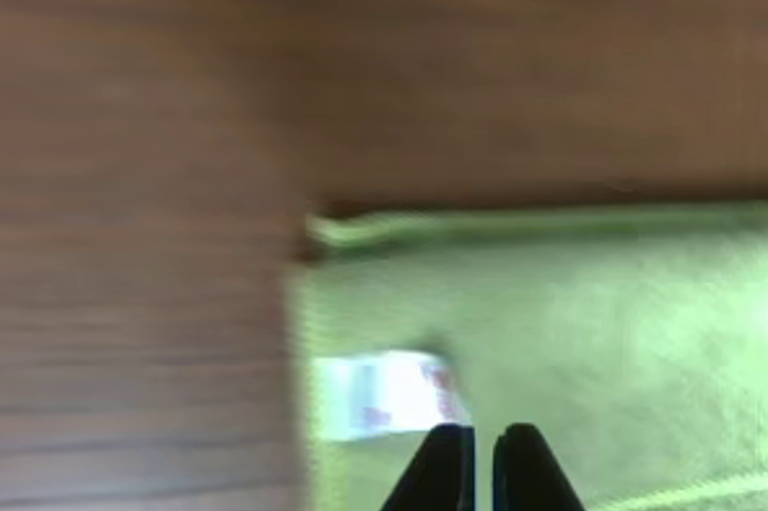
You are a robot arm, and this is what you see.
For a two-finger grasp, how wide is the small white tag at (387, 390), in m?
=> It measures about 0.021 m.
